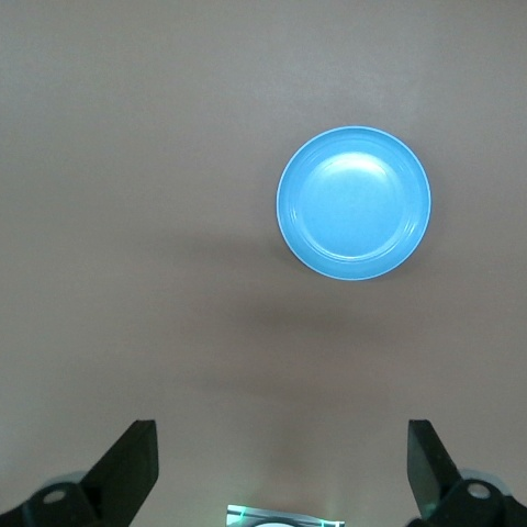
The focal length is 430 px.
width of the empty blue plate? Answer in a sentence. It measures about 19.8 centimeters.
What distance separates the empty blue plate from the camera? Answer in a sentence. The camera is 56.3 centimeters from the empty blue plate.
